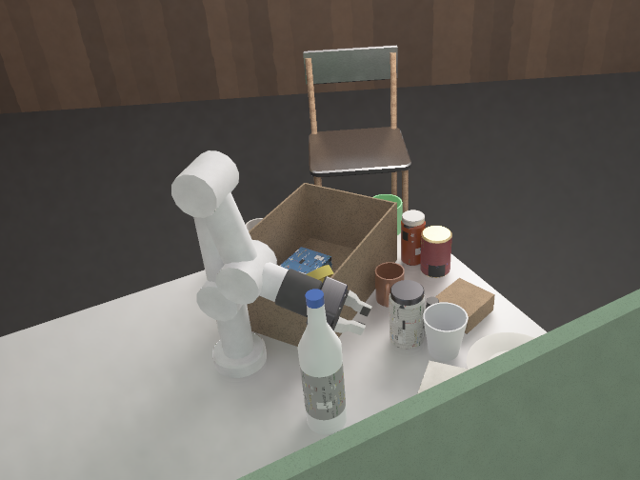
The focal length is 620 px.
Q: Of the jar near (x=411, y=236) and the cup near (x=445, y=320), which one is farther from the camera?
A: Of the two, the cup near (x=445, y=320) and the jar near (x=411, y=236), the farther is the jar.
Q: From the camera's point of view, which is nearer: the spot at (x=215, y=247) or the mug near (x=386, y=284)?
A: Of the spot at (x=215, y=247) and the mug near (x=386, y=284), the shallower in depth is the spot at (x=215, y=247).
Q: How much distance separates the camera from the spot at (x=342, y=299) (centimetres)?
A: Measured from the camera, the spot at (x=342, y=299) is 114 centimeters away.
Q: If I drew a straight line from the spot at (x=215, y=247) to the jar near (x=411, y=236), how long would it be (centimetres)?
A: distance from the spot at (x=215, y=247) to the jar near (x=411, y=236) is roughly 56 centimeters
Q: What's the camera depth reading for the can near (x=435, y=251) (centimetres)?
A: Measured from the camera, the can near (x=435, y=251) is 147 centimeters away.
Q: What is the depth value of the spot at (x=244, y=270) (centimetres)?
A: In camera coordinates, the spot at (x=244, y=270) has a depth of 111 centimeters.
